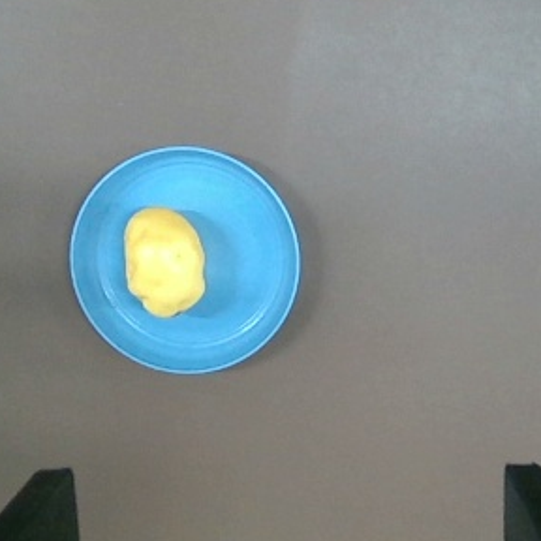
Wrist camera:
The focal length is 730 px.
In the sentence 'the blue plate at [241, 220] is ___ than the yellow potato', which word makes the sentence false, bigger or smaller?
Smaller

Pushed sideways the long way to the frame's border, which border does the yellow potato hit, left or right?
Right

